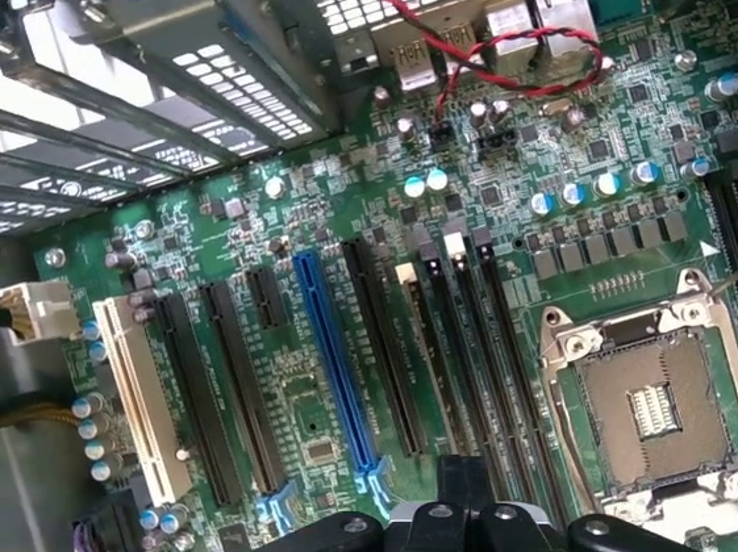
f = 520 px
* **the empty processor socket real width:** 5 cm
